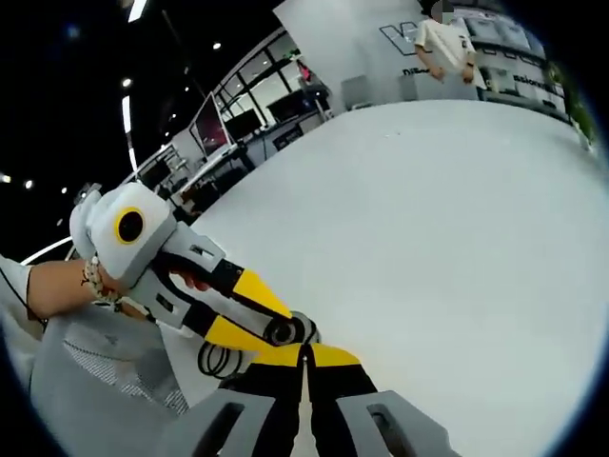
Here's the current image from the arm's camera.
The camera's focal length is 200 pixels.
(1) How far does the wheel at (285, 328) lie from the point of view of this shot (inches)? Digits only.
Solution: 5.4
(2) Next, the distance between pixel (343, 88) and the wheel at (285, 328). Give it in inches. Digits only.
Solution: 100.7
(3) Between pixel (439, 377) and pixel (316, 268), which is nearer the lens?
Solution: pixel (439, 377)
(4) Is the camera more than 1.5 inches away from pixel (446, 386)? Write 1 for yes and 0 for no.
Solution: 1
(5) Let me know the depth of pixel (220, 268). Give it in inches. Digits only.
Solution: 5.7
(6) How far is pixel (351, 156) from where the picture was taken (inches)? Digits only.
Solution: 14.9
